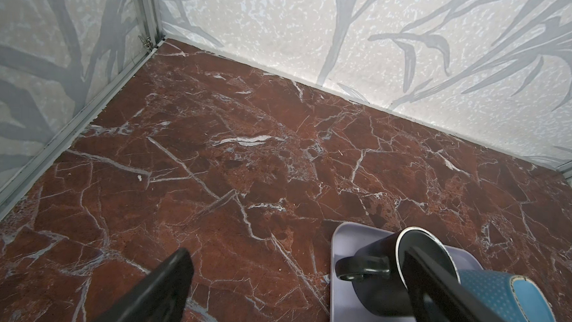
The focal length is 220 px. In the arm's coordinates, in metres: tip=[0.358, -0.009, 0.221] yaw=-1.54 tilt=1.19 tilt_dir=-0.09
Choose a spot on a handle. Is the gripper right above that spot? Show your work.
Handle: pixel (354, 268)
Spot straight below the gripper: (242, 307)
Gap right in the picture ~ 0.106 m
Gap up in the picture ~ 0.028 m
Picture right, in the arm's axes = (cos(yaw), sin(yaw)) = (cos(-1.54), sin(-1.54)) = (0.031, -1.000)
Picture up, in the arm's axes = (-sin(yaw), cos(yaw)) = (1.000, 0.031)
Move = gap right * picture right + gap up * picture up = 0.106 * (0.031, -1.000) + 0.028 * (1.000, 0.031) = (0.031, -0.105) m
New position = tip + move = (0.358, -0.009) + (0.031, -0.105) = (0.389, -0.114) m
Length of the move = sqrt(0.031**2 + (-0.105)**2) = 0.109 m
Lined up (within 0.02 m)? 0.109 >= 0.02, so no
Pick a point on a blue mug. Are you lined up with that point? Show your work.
Blue mug: pixel (507, 292)
Spot straight below the gripper: (242, 307)
Gap right in the picture ~ 0.279 m
Gap up in the picture ~ 0.008 m
Picture right, in the arm's axes = (cos(yaw), sin(yaw)) = (cos(-1.54), sin(-1.54)) = (0.031, -1.000)
Picture up, in the arm's axes = (-sin(yaw), cos(yaw)) = (1.000, 0.031)
Move = gap right * picture right + gap up * picture up = 0.279 * (0.031, -1.000) + 0.008 * (1.000, 0.031) = (0.017, -0.279) m
New position = tip + move = (0.358, -0.009) + (0.017, -0.279) = (0.375, -0.288) m
Length of the move = sqrt(0.017**2 + (-0.279)**2) = 0.280 m
Lined up (within 0.02 m)? 0.280 >= 0.02, so no
